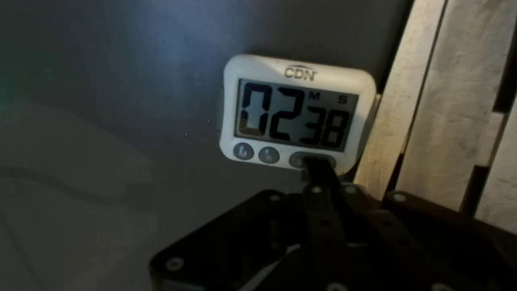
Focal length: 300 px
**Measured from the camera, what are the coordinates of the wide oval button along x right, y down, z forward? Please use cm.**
(2.1, 0.7, 17.0)

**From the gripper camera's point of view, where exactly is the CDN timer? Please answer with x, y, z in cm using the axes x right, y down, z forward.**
(0.1, -4.2, 15.2)

